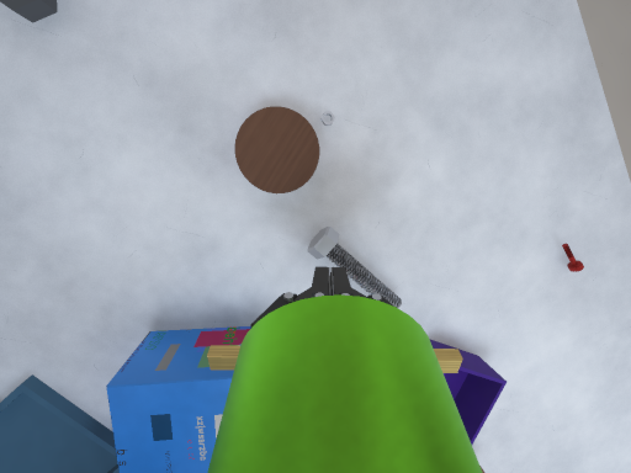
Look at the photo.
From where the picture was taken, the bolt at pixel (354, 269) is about 25.8cm away.
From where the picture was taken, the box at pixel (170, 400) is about 20.5cm away.
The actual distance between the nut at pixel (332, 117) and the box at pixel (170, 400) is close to 23.8cm.
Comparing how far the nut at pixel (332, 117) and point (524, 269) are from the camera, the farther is point (524, 269).
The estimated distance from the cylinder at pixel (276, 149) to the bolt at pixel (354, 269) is 11.6cm.
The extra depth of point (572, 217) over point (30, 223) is 5.9cm.
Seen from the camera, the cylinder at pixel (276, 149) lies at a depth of 22.2cm.
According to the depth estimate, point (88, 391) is 27.1cm from the camera.
